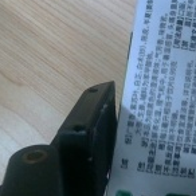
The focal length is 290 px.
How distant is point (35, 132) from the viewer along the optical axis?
0.612 ft

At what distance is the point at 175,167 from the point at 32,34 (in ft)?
0.45

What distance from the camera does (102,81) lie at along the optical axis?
0.18m

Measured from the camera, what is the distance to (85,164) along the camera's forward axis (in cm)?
7.2

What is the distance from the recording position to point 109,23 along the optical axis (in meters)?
0.18

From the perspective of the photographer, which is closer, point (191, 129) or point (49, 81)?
point (191, 129)

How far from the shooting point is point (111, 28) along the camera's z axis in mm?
183

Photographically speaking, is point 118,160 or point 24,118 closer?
point 118,160

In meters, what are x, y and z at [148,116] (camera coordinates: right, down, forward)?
(0.015, 0.005, 0.085)

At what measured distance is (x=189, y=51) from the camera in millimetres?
84

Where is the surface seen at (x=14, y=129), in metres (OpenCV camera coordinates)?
(-0.049, 0.019, 0.189)

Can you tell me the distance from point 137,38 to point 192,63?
0.02 metres

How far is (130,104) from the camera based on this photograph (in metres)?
0.09

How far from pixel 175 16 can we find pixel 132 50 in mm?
16

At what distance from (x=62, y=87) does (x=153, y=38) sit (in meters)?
0.11

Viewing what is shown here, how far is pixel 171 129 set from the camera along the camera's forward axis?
83 mm

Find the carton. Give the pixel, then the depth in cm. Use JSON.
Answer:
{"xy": [171, 98], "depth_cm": 8.3}

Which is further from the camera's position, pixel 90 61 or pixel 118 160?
pixel 90 61
